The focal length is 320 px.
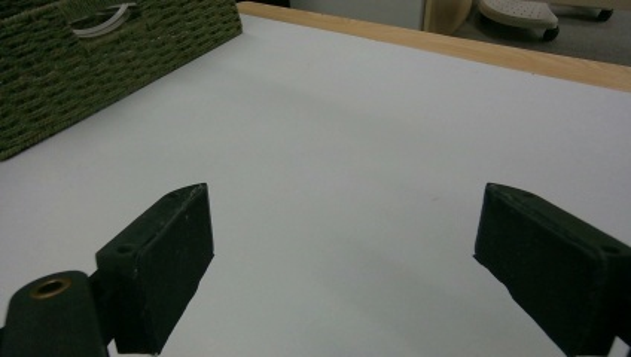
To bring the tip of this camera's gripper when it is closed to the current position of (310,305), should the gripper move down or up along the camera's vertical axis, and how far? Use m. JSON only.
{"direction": "down", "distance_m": 0.074}

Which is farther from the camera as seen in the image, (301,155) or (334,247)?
(301,155)

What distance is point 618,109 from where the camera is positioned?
30.1 cm

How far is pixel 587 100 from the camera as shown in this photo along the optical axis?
31.5cm

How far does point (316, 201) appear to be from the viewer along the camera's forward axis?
0.269 meters

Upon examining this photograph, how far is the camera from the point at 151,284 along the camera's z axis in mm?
66

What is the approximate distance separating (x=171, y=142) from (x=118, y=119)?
0.336ft

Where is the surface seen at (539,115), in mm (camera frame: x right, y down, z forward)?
(217, -62, 309)

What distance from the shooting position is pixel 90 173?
33.0cm

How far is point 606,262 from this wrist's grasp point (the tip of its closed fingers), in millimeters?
70

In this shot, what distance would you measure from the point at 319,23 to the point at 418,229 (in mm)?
445

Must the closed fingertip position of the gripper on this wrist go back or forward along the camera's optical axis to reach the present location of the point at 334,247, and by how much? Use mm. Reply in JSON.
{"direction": "forward", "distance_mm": 124}

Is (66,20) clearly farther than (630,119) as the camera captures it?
Yes

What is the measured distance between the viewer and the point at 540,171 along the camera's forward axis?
261mm

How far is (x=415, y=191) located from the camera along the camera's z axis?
264 millimetres

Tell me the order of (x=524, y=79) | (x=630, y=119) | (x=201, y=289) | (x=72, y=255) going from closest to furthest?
(x=201, y=289), (x=72, y=255), (x=630, y=119), (x=524, y=79)

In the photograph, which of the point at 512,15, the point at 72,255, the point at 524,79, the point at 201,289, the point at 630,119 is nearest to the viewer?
the point at 201,289

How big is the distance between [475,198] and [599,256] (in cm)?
20.3

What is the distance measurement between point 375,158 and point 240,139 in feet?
0.467

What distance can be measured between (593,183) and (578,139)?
0.176ft

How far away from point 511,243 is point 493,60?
410 millimetres

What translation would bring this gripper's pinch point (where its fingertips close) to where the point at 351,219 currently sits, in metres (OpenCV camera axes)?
(0.020, 0.023, 0.140)

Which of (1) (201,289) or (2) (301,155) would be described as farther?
(2) (301,155)

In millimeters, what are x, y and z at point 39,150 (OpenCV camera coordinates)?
(-316, -33, 368)

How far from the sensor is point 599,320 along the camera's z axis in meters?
0.063

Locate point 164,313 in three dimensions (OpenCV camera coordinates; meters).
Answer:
(-0.033, 0.030, 0.071)

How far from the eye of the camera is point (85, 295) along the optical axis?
2.27 inches
